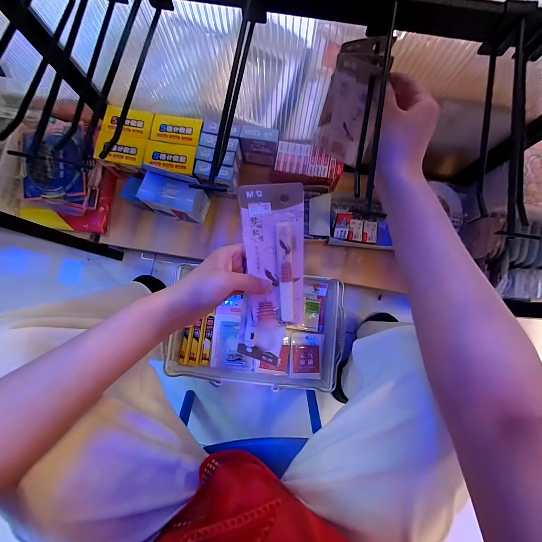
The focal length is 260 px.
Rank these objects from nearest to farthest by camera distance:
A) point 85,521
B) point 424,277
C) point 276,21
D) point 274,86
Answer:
point 424,277 < point 85,521 < point 276,21 < point 274,86

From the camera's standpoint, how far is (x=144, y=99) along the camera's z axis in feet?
1.85

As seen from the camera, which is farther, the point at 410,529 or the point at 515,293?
the point at 515,293

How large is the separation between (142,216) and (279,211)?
504mm

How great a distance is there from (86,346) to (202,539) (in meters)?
0.22

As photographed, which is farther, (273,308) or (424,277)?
(273,308)

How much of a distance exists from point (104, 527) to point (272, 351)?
0.26 m

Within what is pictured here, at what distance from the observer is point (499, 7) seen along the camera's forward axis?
25.2 centimetres

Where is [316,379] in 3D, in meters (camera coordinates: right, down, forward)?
(0.100, 0.239, 0.570)

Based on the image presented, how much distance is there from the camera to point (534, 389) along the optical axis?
0.609ft

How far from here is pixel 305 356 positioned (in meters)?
0.57

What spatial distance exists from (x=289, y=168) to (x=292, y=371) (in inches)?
17.97

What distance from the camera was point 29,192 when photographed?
1.995 ft

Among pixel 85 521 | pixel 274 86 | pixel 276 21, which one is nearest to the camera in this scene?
pixel 85 521

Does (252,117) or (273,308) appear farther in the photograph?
(252,117)

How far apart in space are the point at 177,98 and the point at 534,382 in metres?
0.76

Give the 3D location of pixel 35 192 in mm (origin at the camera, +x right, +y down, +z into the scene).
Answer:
(-562, -188, 617)

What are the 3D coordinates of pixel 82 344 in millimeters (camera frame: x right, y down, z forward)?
(-171, 66, 235)

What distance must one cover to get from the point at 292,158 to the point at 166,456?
1.936 ft

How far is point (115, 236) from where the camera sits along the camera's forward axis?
25.31 inches

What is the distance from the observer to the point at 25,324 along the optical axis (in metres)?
0.28

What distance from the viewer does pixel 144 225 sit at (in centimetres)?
63.7

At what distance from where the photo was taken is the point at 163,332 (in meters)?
0.26
